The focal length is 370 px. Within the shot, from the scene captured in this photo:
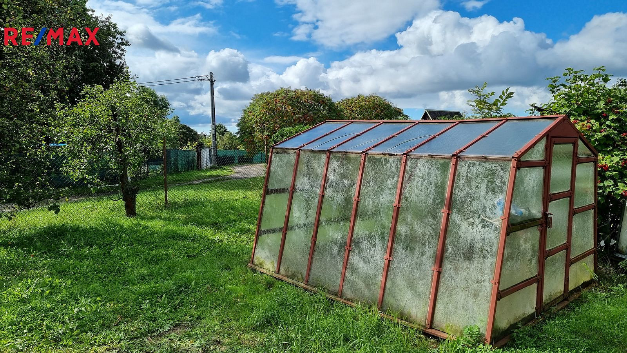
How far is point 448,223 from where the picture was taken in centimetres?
421

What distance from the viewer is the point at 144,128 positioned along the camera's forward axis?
10.1m

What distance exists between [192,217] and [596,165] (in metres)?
8.75

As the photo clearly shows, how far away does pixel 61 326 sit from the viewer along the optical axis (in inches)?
180

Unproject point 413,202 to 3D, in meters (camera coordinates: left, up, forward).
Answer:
(-1.22, -0.32, 4.57)

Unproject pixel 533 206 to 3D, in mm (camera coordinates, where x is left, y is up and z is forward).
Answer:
(-2561, -350, 4355)

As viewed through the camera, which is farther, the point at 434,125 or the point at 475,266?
the point at 434,125

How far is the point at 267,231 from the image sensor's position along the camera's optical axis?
6.47 metres

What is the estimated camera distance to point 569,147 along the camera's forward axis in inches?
198

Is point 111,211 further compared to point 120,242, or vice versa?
point 111,211

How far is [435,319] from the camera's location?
13.9 feet

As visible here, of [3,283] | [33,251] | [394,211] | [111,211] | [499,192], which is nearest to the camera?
[499,192]

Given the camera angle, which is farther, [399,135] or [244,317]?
[399,135]

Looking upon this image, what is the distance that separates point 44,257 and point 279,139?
8.85 metres

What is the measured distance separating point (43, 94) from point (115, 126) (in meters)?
1.63

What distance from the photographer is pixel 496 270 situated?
12.6ft

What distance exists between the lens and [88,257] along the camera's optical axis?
22.5 ft

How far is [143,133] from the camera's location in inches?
395

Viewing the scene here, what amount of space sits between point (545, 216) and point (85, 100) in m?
10.4

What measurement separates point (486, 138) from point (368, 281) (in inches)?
92.5

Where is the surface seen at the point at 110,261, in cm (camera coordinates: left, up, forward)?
(365, -153, 672)

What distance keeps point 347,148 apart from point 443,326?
2.70 metres

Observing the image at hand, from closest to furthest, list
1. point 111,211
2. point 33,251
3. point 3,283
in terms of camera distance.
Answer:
1. point 3,283
2. point 33,251
3. point 111,211
